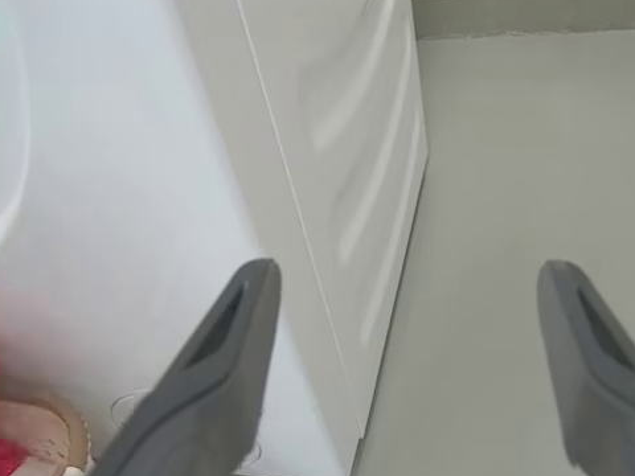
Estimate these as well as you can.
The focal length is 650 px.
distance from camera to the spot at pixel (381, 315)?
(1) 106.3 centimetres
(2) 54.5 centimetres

2

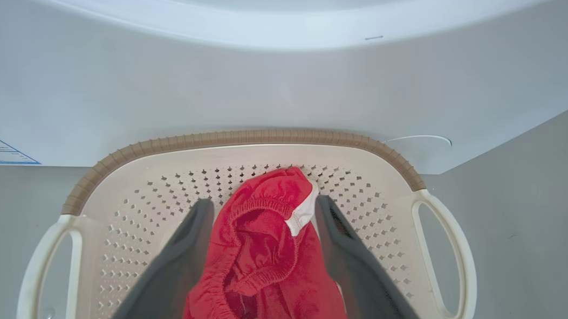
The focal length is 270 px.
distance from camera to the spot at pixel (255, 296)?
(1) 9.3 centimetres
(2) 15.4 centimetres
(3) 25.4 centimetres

3

